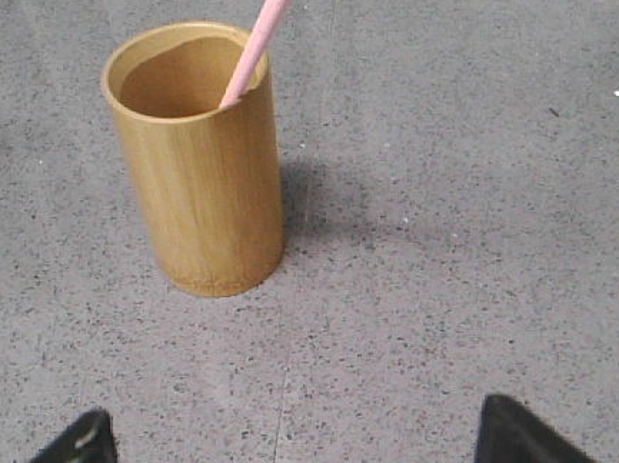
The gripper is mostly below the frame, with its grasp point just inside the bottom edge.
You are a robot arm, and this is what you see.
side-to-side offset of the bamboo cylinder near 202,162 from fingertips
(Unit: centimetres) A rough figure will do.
About 5 centimetres to the left, I think.

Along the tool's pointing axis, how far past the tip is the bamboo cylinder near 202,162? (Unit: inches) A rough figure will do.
Close to 9 inches.

